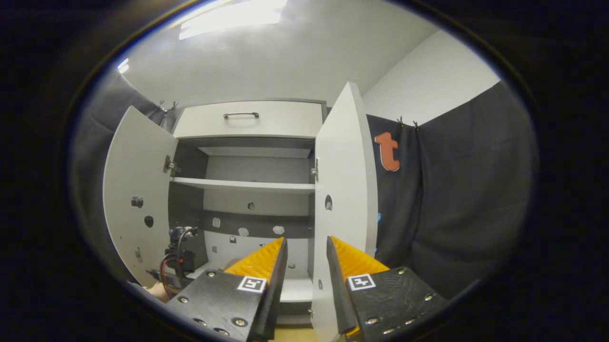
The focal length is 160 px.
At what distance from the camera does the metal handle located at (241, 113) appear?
around 40.8 centimeters
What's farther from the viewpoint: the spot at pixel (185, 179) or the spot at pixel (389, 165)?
the spot at pixel (389, 165)
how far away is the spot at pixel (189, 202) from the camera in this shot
around 47.3 centimeters
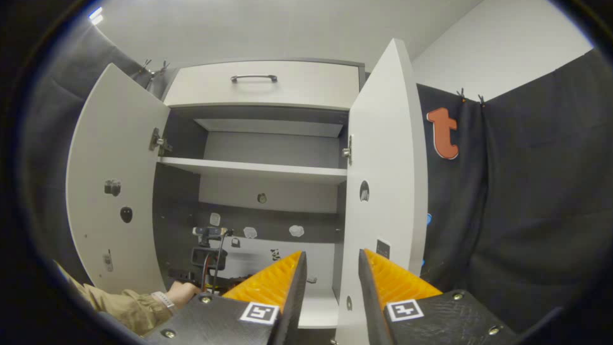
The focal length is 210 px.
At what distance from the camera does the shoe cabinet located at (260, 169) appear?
around 41.0 centimeters
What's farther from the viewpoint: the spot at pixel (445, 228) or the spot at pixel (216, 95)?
the spot at pixel (445, 228)
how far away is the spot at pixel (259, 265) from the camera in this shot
around 63.2 centimeters
